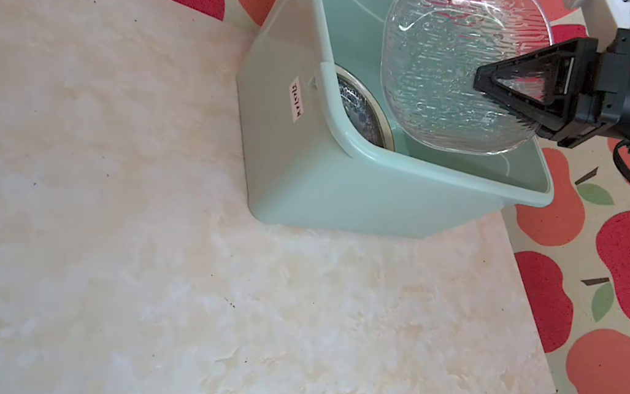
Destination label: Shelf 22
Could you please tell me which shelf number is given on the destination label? The destination label gives shelf 22.
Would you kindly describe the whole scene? A black gripper holds a clear, textured, rounded object over a mint-green plastic bin, which has a small white label and a round, metallic-rimmed item inside. The bin stands on a pale, marbled surface. Around the edge of that surface is a pattern of red and orange apples with green leaves.
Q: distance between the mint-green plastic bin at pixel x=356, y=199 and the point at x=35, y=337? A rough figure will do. 295 mm
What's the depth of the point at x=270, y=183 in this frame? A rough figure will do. 429 mm
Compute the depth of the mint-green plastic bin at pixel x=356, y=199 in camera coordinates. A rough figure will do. 430 mm
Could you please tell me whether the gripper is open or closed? Closed on an object
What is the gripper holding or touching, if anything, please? A clear, textured, rounded dish-like object
